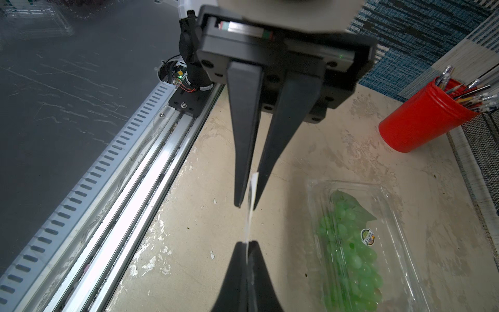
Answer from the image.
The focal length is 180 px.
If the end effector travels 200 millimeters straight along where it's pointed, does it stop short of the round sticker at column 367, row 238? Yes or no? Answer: No
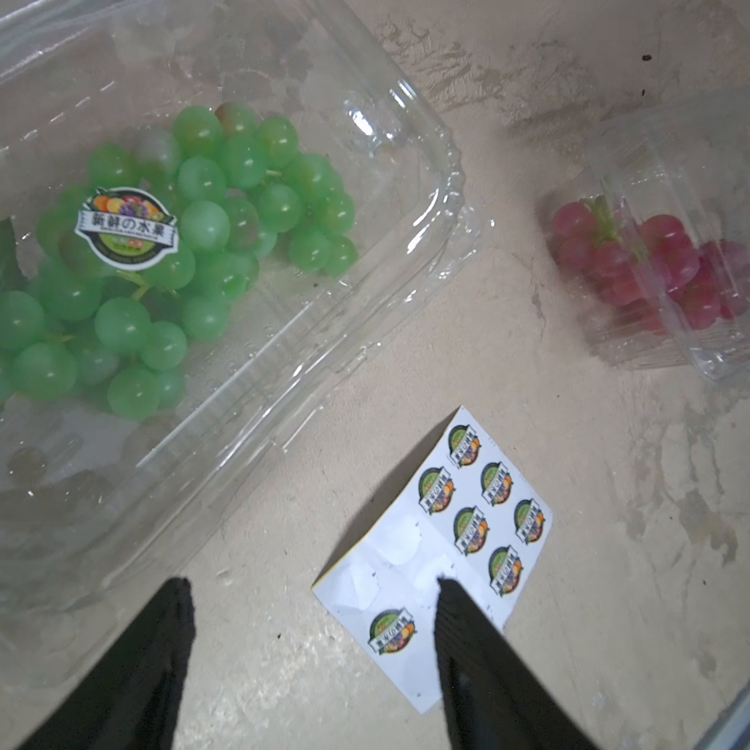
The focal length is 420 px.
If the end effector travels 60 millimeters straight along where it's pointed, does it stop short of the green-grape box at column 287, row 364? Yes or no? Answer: Yes
